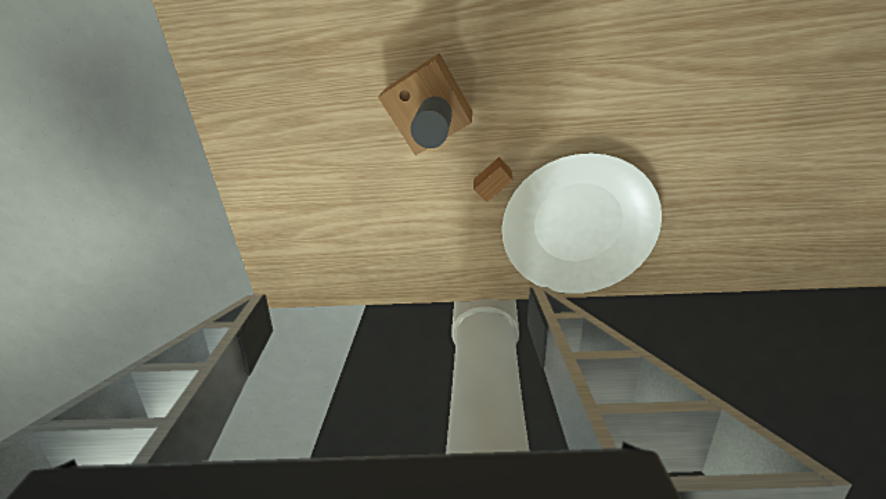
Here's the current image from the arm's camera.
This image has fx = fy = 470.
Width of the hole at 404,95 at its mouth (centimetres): 1.1
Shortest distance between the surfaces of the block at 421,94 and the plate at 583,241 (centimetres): 9.1
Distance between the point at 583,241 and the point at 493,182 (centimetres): 14.4
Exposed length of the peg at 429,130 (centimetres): 5.9
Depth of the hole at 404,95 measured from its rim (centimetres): 0.6
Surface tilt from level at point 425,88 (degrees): 0
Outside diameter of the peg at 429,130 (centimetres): 3.3
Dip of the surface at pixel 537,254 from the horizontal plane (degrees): 22
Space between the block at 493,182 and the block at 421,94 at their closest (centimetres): 5.8
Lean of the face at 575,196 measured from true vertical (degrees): 90
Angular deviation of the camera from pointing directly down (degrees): 30
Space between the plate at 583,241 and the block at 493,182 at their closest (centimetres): 1.4
